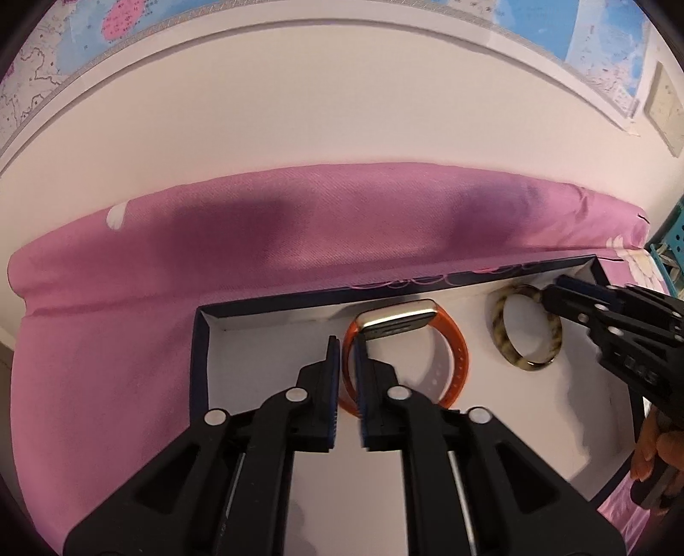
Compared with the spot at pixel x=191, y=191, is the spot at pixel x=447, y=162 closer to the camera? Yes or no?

no

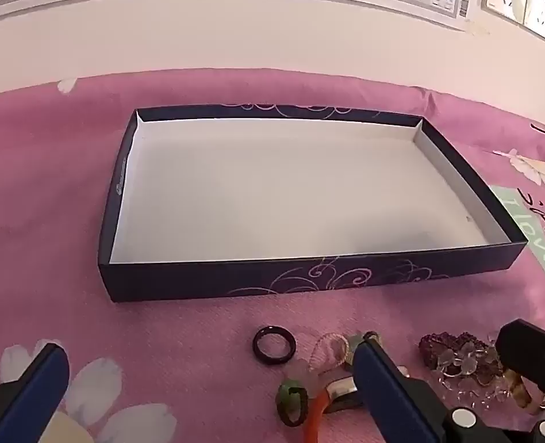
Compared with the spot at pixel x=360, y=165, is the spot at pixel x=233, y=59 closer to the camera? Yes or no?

no

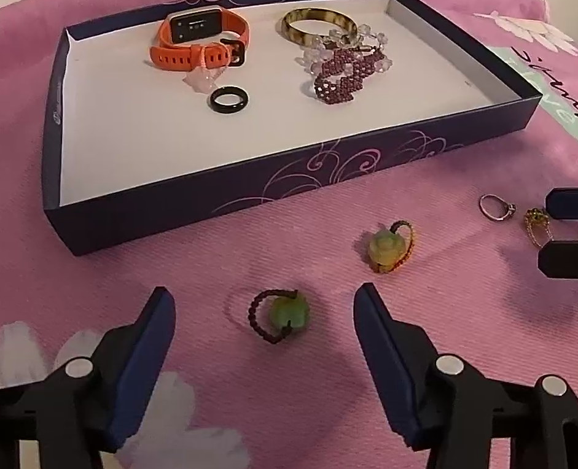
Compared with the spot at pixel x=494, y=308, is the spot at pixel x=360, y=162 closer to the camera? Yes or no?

no

